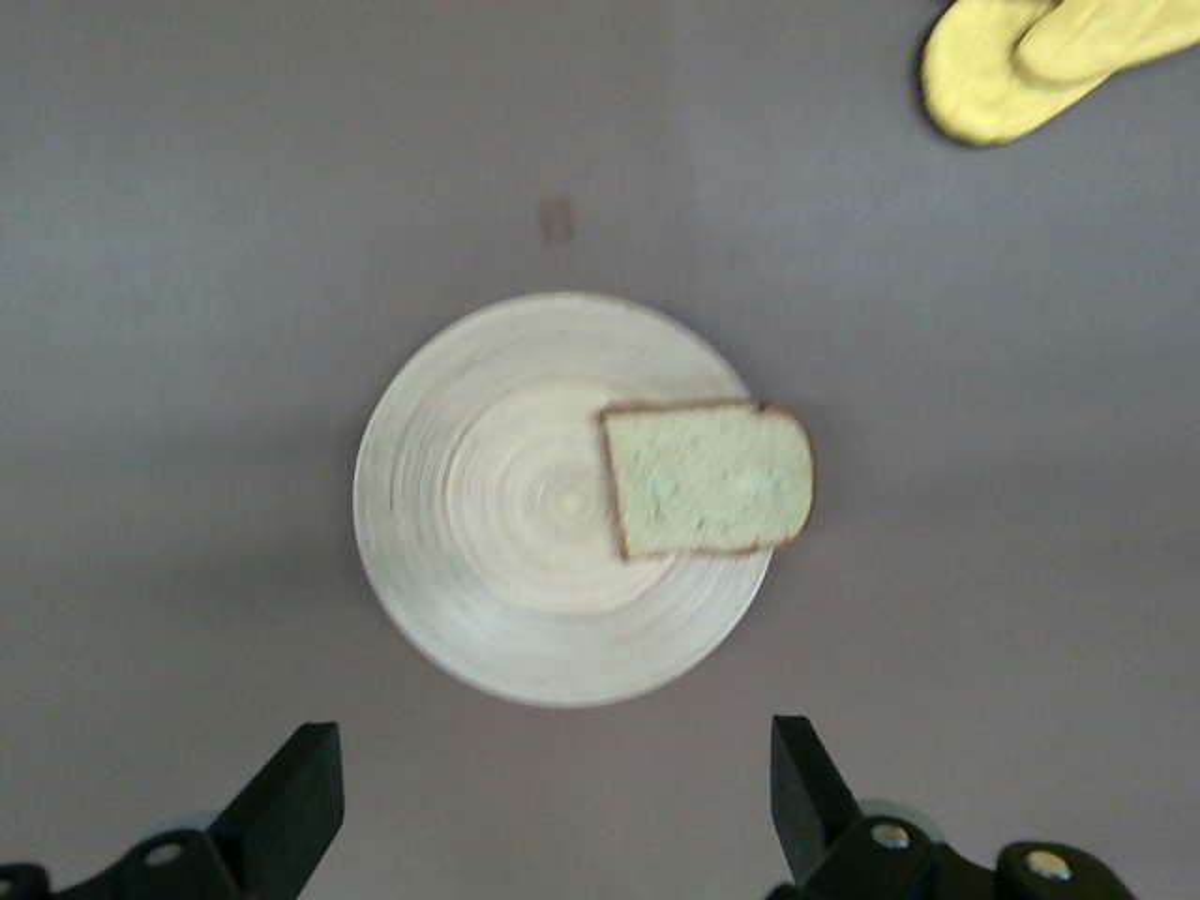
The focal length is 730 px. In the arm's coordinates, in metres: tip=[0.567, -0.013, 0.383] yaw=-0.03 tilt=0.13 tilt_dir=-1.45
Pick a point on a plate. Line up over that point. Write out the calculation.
Plate: at (484, 520)
Going straight down, the gripper lands at: (581, 430)
Offset right in the image: about -0.075 m
Offset up in the image: about -0.066 m
Image right, in the arm's axes = (cos(yaw), sin(yaw)) = (cos(-0.03), sin(-0.03)) = (1.000, -0.030)
Image up, in the arm's axes = (-sin(yaw), cos(yaw)) = (0.030, 1.000)
Move = offset right * image right + offset up * image up = -0.075 * (1.000, -0.030) + (-0.066) * (0.030, 1.000) = (-0.077, -0.064) m
Target = tip + move = (0.567, -0.013) + (-0.077, -0.064) = (0.490, -0.077) m
Length of the move = sqrt((-0.077)^2 + (-0.064)^2) = 0.100 m
Lined up before the move (within 0.02 m)? 0.100 >= 0.02, so no
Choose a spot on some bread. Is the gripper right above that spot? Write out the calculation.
Bread: at (709, 477)
Going straight down, the gripper lands at: (581, 430)
Offset right in the image: about 0.089 m
Offset up in the image: about -0.028 m
Image right, in the arm's axes = (cos(yaw), sin(yaw)) = (cos(-0.03), sin(-0.03)) = (1.000, -0.030)
Image up, in the arm's axes = (-sin(yaw), cos(yaw)) = (0.030, 1.000)
Move = offset right * image right + offset up * image up = 0.089 * (1.000, -0.030) + (-0.028) * (0.030, 1.000) = (0.088, -0.031) m
Target = tip + move = (0.567, -0.013) + (0.088, -0.031) = (0.655, -0.044) m
Length of the move = sqrt(0.088^2 + (-0.031)^2) = 0.093 m
Lined up (within 0.02 m)? 0.093 >= 0.02, so no
